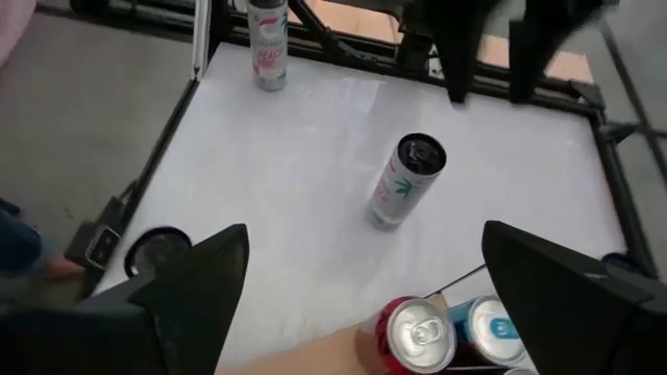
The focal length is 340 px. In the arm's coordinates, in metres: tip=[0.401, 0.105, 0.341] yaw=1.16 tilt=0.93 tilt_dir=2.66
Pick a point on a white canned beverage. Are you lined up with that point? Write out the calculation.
White canned beverage: at (418, 160)
Spot straight below the gripper: (314, 355)
Offset right in the image ≈ 0.097 m
Offset up in the image ≈ 0.174 m
Image right, in the arm's axes = (cos(yaw), sin(yaw)) = (cos(1.16), sin(1.16)) = (0.399, 0.917)
Image up, in the arm's axes = (-sin(yaw), cos(yaw)) = (-0.917, 0.399)
Move = offset right × image right + offset up × image up = 0.097 × (0.399, 0.917) + 0.174 × (-0.917, 0.399) = (-0.121, 0.158) m
New position = tip + move = (0.401, 0.105) + (-0.121, 0.158) = (0.280, 0.263) m
Distance to move = √((-0.121)² + 0.158²) = 0.199 m
Lined up (within 0.02 m)? 0.199 ≥ 0.02, so no
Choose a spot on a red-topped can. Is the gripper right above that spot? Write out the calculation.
Red-topped can: at (406, 336)
Spot straight below the gripper: (314, 355)
Offset right in the image ≈ 0.066 m
Offset up in the image ≈ 0.001 m
Image right, in the arm's axes = (cos(yaw), sin(yaw)) = (cos(1.16), sin(1.16)) = (0.399, 0.917)
Image up, in the arm's axes = (-sin(yaw), cos(yaw)) = (-0.917, 0.399)
Move = offset right × image right + offset up × image up = 0.066 × (0.399, 0.917) + 0.001 × (-0.917, 0.399) = (0.025, 0.061) m
New position = tip + move = (0.401, 0.105) + (0.025, 0.061) = (0.426, 0.166) m
Distance to move = √(0.025² + 0.061²) = 0.066 m
Lined up (within 0.02 m)? 0.066 ≥ 0.02, so no
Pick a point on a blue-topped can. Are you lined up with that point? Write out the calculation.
Blue-topped can: at (490, 340)
Spot straight below the gripper: (314, 355)
Offset right in the image ≈ 0.127 m
Offset up in the image ≈ -0.001 m
Image right, in the arm's axes = (cos(yaw), sin(yaw)) = (cos(1.16), sin(1.16)) = (0.399, 0.917)
Image up, in the arm's axes = (-sin(yaw), cos(yaw)) = (-0.917, 0.399)
Move = offset right × image right + offset up × image up = 0.127 × (0.399, 0.917) + (-0.001) × (-0.917, 0.399) = (0.052, 0.116) m
New position = tip + move = (0.401, 0.105) + (0.052, 0.116) = (0.453, 0.221) m
Distance to move = √(0.052² + 0.116²) = 0.127 m
Lined up (within 0.02 m)? 0.127 ≥ 0.02, so no
